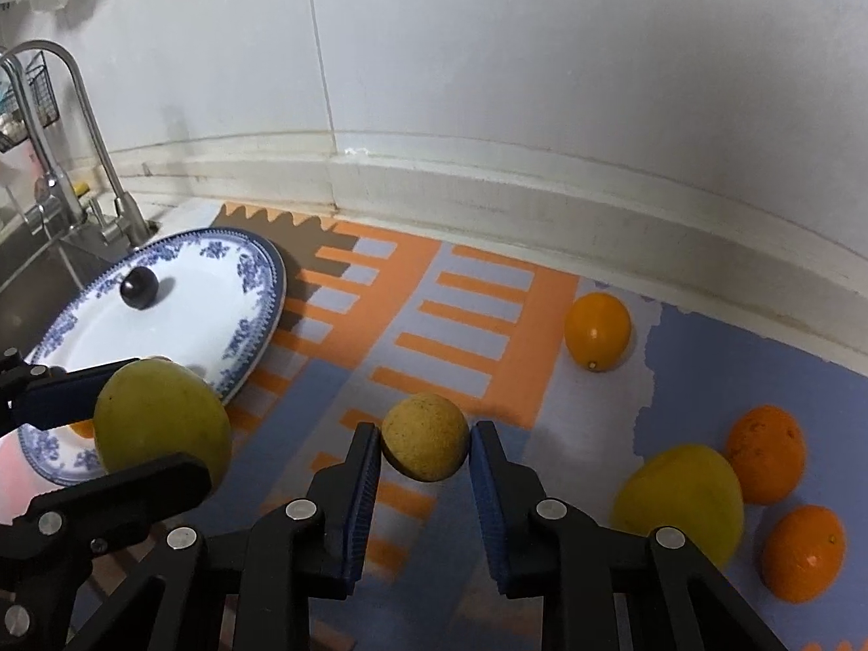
Would shifting the small brown-yellow round fruit at <423, 431> to the left, in the camera's view, reduce its clearance from the small yellow fruit at <686, 487>?
no
Would a camera move just long enough to touch the small yellow fruit at <686, 487> be too short to touch the dark round fruit at <139, 286>?
yes
Starting above the small yellow fruit at <686, 487>, does the gripper need to move left in the image to reach the dark round fruit at <139, 286>?
yes
To close the gap between the dark round fruit at <139, 286> and the small brown-yellow round fruit at <423, 431> by moving only the small brown-yellow round fruit at <423, 431>, which way should the arm slide it in the image, right or left?
left
With scissors working up from the picture's bottom, which of the small brown-yellow round fruit at <423, 431> or the dark round fruit at <139, 286> do they reach first?
the small brown-yellow round fruit
